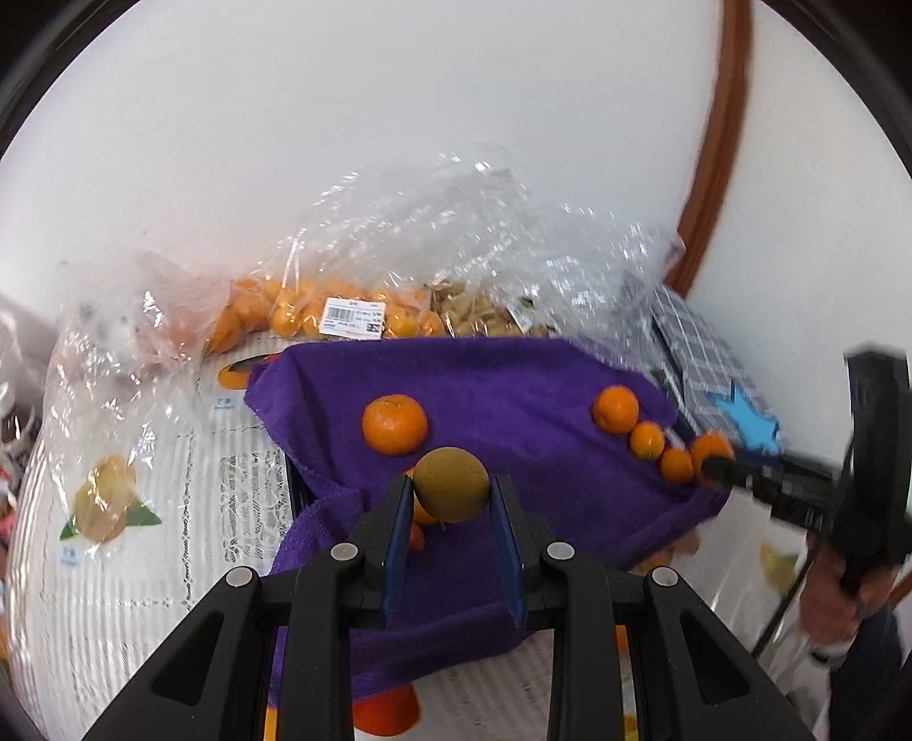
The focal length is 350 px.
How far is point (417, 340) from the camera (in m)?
0.277
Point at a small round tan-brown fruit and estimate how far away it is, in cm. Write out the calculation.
Position in the image: (451, 479)
Endpoints: (434, 450), (468, 518)
Size in pixels = √((468 - 434)² + (518 - 450)²) = 76 px
Real size ≈ 2.7 cm
Distance = focal length · real size / size in pixels = 350 · 2.7 / 76 = 12.4 cm
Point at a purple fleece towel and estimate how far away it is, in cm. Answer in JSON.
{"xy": [514, 402], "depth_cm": 29.3}
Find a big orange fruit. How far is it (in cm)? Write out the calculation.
Position in the image: (394, 423)
Endpoints: (361, 425), (427, 425)
Size in pixels = 427 - 361 = 66 px
Real size ≈ 4.1 cm
Distance = focal length · real size / size in pixels = 350 · 4.1 / 66 = 21.7 cm
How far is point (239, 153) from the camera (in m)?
0.245
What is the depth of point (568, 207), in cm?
31.0
